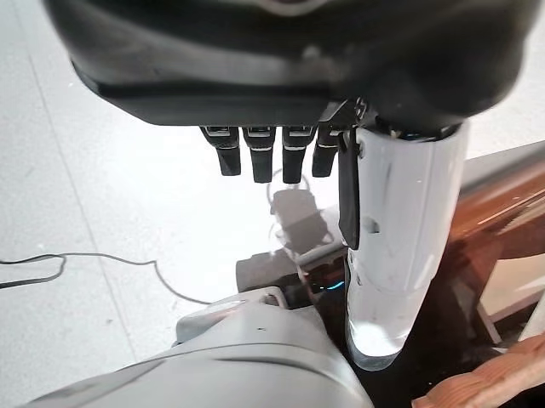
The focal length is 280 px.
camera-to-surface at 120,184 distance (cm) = 60.5
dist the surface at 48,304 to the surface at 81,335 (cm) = 9.5
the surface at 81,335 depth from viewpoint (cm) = 55.6
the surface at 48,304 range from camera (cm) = 56.8
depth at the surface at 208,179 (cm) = 60.4
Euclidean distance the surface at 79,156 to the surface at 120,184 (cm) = 11.7
